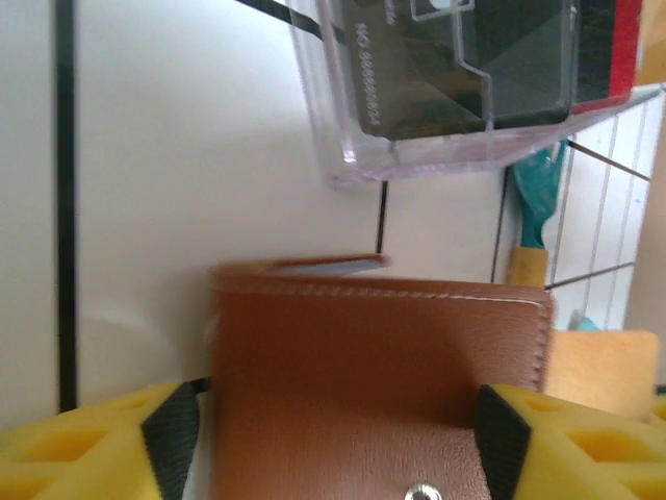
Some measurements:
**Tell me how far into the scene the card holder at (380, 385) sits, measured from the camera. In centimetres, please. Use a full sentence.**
The camera sees the card holder at (380, 385) at a depth of 9.4cm.

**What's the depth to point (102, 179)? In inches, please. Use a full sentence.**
Measured from the camera, point (102, 179) is 3.4in away.

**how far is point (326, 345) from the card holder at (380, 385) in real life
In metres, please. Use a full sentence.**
The 3D distance between the card holder at (380, 385) and point (326, 345) comes to 0.016m.

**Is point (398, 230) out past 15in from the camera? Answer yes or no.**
No.

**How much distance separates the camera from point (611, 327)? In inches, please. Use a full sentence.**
Point (611, 327) is at a depth of 18.3in.

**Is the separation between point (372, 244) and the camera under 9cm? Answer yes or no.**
No.

